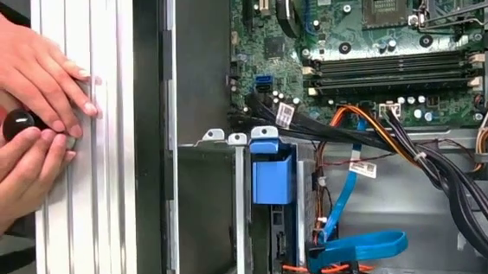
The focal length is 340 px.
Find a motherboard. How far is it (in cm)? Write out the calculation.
Location: (331, 30)
Opposite edges: (231, 41), (485, 41)
Span in the image = 485 − 231 = 254 px
Physical span ≈ 24.6 cm
Depth = focal length × physical span / span in the image = 340 × 24.6 / 254 = 32.9 cm
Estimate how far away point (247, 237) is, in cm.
22.5
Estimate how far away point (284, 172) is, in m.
0.213
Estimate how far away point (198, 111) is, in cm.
28.5
